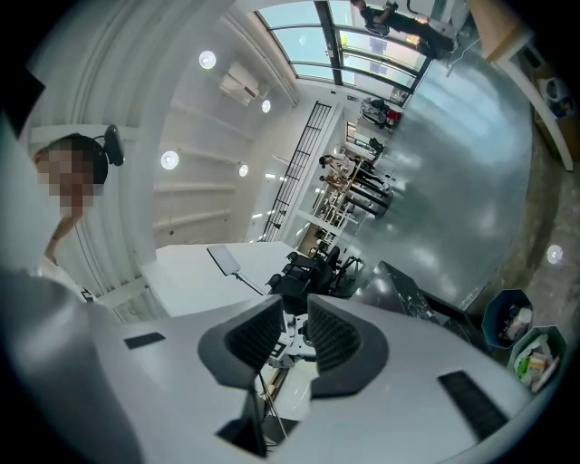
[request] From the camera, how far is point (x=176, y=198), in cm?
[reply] roughly 467 cm
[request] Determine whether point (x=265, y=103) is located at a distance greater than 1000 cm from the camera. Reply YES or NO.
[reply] NO
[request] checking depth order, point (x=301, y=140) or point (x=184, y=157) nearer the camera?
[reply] point (x=184, y=157)
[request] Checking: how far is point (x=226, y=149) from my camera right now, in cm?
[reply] roughly 549 cm
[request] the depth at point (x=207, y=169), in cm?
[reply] roughly 535 cm
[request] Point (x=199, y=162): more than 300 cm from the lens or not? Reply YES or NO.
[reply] YES
